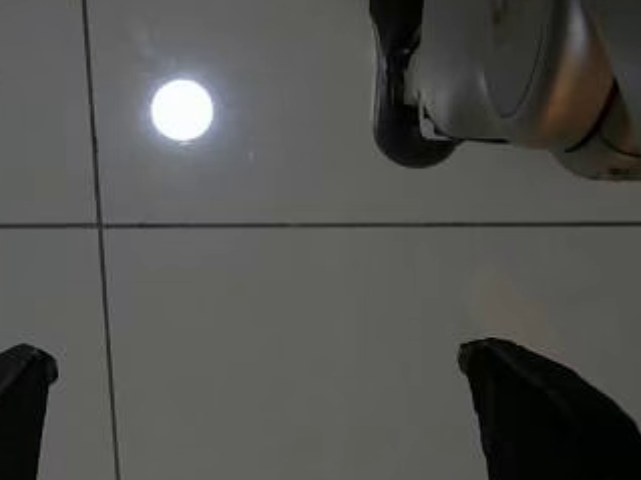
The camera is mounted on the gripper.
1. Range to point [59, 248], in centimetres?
58.6 cm.
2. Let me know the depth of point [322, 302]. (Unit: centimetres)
Point [322, 302] sits about 61.9 cm away.
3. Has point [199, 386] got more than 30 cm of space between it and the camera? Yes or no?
yes
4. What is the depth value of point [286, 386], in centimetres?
Roughly 63.8 cm from the viewpoint.
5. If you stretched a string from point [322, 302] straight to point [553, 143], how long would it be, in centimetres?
approx 39.9 cm
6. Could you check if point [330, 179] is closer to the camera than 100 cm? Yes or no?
yes
